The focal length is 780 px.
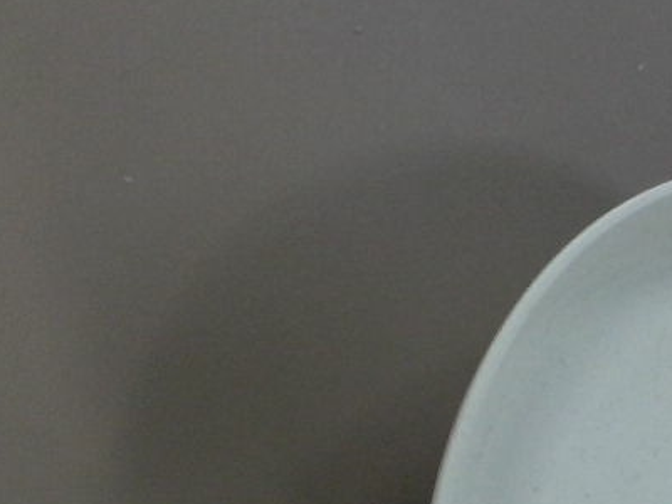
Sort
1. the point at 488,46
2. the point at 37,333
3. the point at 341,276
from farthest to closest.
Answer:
1. the point at 488,46
2. the point at 341,276
3. the point at 37,333

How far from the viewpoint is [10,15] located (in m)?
0.192

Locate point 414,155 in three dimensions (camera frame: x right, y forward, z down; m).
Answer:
(0.022, 0.216, -0.027)

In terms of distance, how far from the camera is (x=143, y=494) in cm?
18.5

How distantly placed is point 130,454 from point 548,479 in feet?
0.322

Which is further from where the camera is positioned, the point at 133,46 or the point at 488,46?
the point at 488,46

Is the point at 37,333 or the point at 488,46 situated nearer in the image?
the point at 37,333

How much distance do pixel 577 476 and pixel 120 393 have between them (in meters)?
0.110

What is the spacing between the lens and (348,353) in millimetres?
202

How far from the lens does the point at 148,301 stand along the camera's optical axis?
0.192 metres

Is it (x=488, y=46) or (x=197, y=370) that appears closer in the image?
(x=197, y=370)

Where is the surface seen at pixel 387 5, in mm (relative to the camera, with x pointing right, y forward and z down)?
(15, 220, -70)

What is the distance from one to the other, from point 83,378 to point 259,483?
48 millimetres

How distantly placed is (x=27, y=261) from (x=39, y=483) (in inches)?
1.97

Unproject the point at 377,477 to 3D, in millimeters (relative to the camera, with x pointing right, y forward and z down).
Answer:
(10, 199, 57)

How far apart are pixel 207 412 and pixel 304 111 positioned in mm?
81

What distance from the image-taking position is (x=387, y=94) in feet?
0.708

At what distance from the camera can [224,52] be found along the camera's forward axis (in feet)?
0.674

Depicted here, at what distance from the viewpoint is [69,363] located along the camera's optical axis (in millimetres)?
185

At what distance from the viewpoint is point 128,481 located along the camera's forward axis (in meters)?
0.185

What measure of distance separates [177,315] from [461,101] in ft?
0.325

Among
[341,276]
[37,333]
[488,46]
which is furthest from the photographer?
[488,46]

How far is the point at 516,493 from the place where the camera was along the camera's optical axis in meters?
0.183
